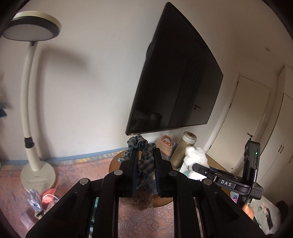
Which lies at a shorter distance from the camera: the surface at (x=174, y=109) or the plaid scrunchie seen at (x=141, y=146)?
plaid scrunchie seen at (x=141, y=146)
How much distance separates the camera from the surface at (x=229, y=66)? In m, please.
1.074
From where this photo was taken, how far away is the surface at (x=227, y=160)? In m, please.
1.977
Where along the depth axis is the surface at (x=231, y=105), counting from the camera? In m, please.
1.875
